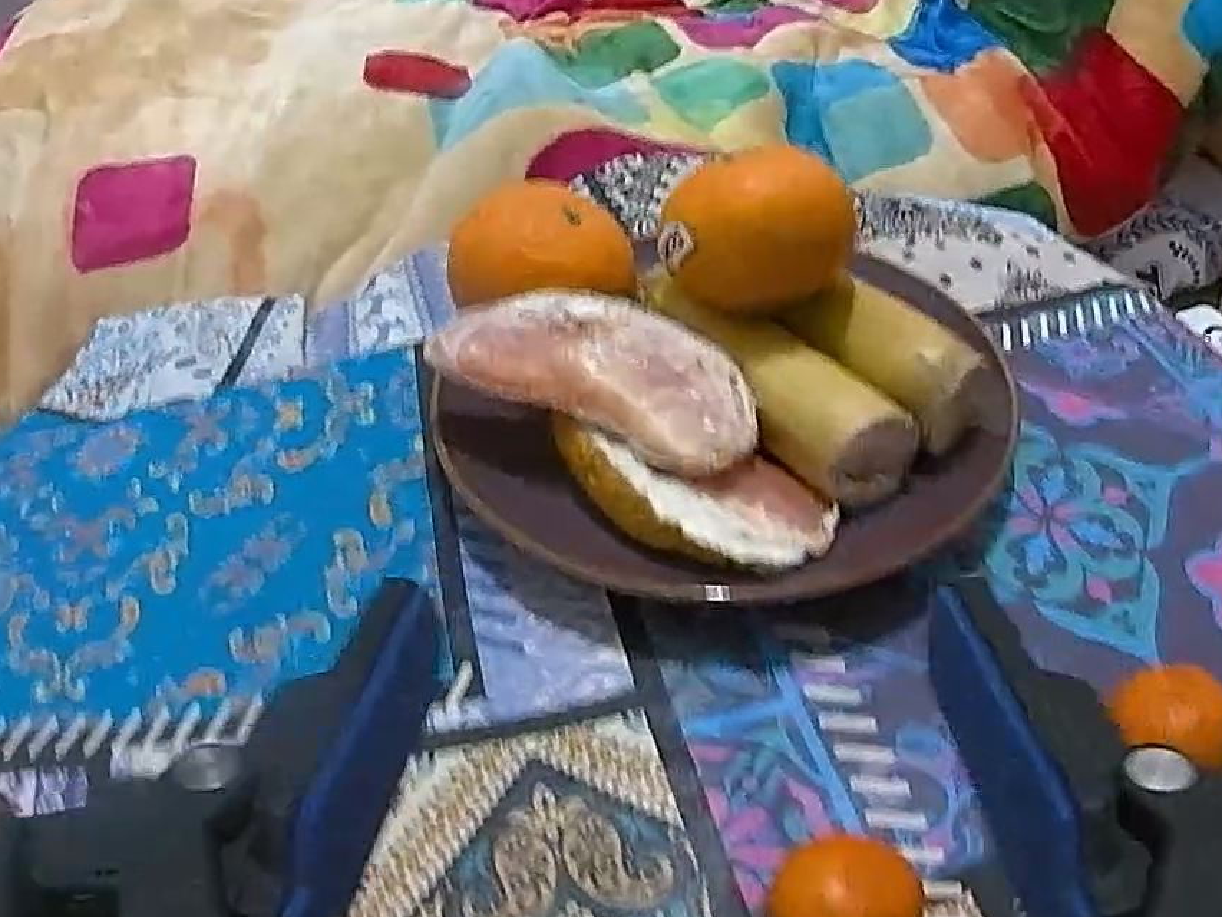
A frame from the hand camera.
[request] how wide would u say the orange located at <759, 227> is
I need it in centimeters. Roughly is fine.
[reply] Roughly 6 cm.
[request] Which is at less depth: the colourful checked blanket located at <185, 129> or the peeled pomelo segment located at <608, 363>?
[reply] the peeled pomelo segment
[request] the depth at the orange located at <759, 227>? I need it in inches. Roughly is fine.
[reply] 10 in, roughly.
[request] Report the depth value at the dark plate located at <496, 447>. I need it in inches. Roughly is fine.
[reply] 11 in.
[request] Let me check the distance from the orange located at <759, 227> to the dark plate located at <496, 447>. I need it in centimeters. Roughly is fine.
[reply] That's roughly 11 cm.
